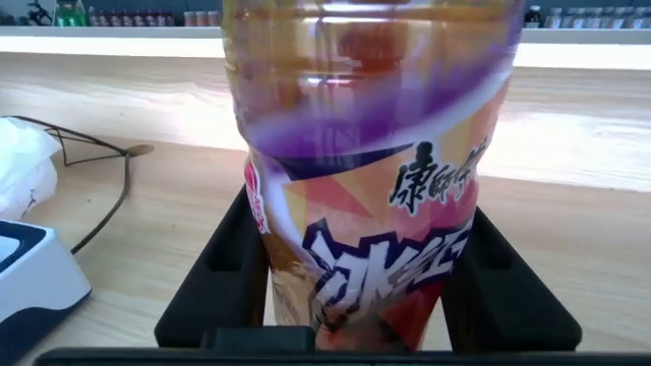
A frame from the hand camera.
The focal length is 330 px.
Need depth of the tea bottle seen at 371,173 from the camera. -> 6.5 cm
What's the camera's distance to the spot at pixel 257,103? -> 6.6 cm
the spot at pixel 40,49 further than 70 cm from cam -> no
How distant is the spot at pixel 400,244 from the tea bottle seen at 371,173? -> 1.9 cm
